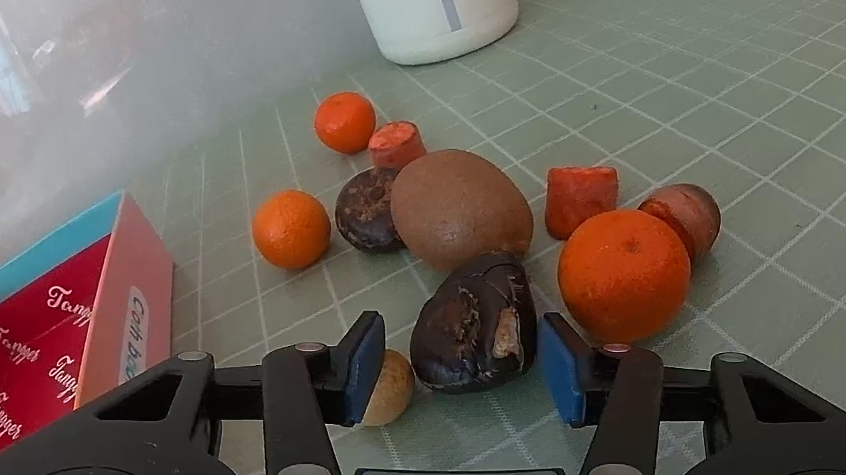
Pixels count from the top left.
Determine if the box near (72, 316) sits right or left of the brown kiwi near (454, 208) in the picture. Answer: left
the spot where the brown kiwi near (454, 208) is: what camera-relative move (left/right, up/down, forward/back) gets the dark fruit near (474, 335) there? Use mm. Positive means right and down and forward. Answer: (-6, -37, +39)
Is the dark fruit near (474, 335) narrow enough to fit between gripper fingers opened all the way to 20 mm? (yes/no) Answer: no
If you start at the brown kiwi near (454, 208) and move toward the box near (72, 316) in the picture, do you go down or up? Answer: down
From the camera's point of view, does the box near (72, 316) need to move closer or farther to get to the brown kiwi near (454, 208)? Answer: closer
